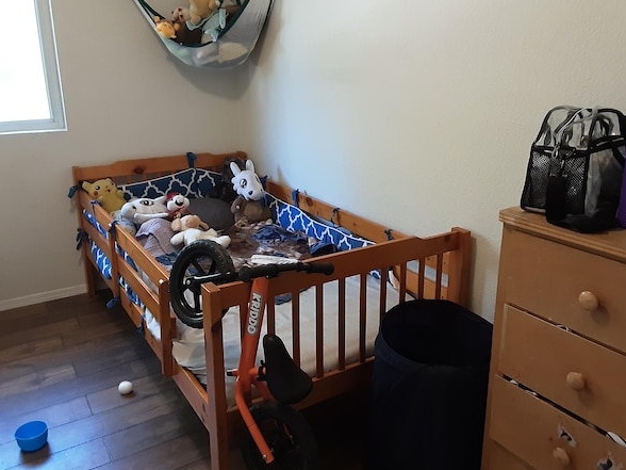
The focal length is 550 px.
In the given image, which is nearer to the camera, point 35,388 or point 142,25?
point 35,388

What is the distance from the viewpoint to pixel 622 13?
1342 mm

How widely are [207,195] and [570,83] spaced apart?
2.23 meters

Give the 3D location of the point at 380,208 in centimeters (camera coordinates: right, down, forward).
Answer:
(28, -11, 229)

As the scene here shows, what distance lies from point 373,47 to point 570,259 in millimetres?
1343

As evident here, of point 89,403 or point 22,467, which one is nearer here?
point 22,467

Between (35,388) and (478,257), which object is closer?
(478,257)

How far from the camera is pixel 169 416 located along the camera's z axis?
212 cm

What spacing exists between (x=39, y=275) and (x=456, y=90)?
247 cm

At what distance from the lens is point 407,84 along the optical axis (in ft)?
6.71

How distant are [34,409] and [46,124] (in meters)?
1.58

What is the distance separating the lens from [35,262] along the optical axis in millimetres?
3064

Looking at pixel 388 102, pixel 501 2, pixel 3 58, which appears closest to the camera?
pixel 501 2

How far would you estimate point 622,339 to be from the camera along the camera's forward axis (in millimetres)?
1074

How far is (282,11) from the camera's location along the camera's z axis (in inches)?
109

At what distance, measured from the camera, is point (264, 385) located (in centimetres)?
158

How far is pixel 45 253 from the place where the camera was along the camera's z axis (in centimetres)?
308

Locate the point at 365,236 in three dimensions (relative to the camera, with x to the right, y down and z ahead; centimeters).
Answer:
(22, 0, 235)

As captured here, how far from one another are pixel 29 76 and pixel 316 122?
1.60m

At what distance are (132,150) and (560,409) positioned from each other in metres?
2.66

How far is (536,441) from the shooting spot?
4.26 ft

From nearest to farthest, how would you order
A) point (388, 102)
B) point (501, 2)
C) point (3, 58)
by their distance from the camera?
point (501, 2), point (388, 102), point (3, 58)

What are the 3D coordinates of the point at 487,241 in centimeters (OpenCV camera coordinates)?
(57, 2, 182)
